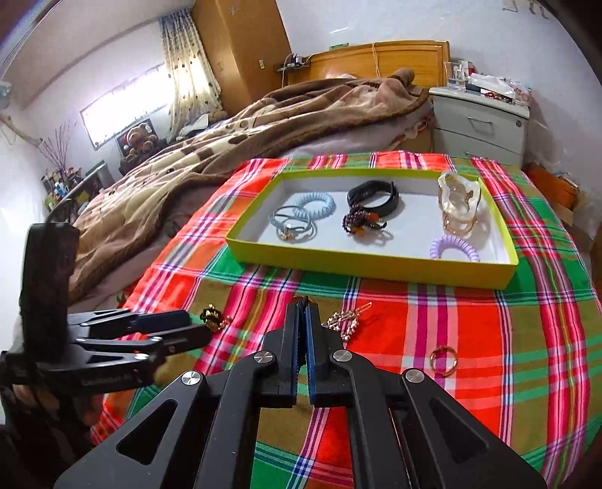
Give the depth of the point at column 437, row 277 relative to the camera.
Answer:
about 162 millimetres
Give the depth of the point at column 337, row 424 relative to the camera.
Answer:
about 115 millimetres
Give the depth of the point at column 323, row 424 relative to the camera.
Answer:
about 117 millimetres
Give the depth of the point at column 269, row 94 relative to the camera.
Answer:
about 1194 millimetres
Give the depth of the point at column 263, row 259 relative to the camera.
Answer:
about 227 millimetres
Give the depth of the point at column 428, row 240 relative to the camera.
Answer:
about 205 millimetres
